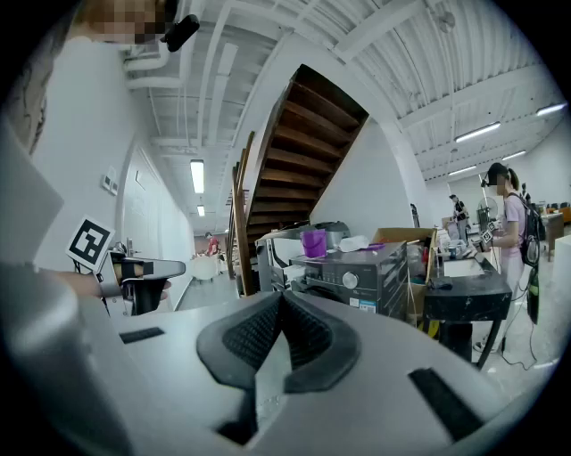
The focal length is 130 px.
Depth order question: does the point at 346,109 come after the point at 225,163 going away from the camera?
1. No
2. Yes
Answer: 1. No
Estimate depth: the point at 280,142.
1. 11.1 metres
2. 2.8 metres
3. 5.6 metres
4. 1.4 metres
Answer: 4. 1.4 metres
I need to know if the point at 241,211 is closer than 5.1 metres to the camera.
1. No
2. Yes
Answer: 2. Yes
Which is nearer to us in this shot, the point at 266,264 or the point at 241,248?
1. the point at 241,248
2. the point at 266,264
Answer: 2. the point at 266,264
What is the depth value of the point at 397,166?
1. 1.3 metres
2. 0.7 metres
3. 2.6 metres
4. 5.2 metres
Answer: 1. 1.3 metres
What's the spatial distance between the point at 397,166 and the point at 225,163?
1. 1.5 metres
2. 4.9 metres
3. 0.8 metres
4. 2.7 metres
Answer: 4. 2.7 metres
